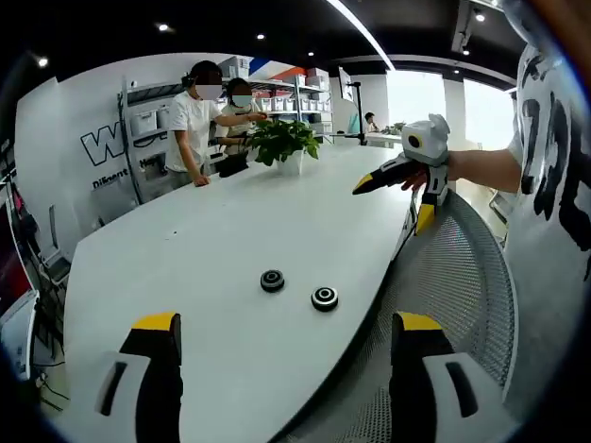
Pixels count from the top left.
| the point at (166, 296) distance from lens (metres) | 0.340 |
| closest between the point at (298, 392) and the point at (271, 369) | point at (298, 392) |
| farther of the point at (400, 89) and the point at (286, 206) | point at (400, 89) |
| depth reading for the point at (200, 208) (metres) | 0.759 |
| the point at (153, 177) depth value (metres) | 2.028 |
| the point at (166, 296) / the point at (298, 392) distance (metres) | 0.326 |
